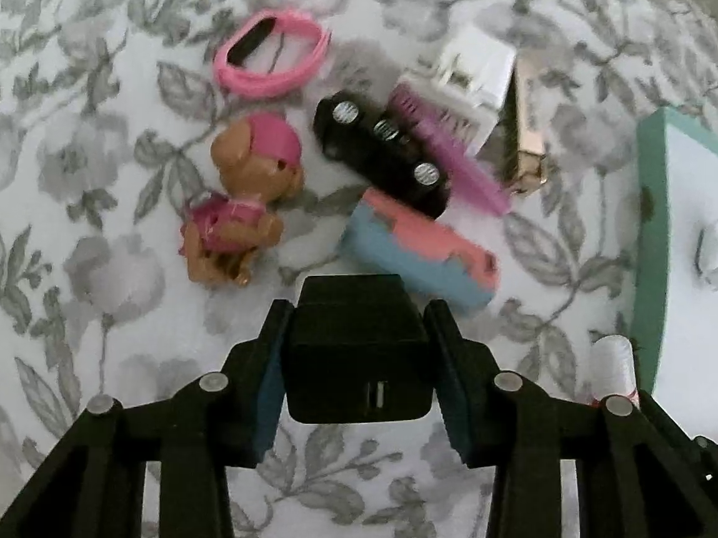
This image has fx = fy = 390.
Suppose someone pokes the pink wristband so it slides left in the picture; does it go away from the centre or toward the centre of the frame?
A) toward the centre B) away from the centre
B

As a shutter curtain closes across the frame starting from the left, which is hidden last, the pink wristband or the black toy car?
A) the pink wristband B) the black toy car
B

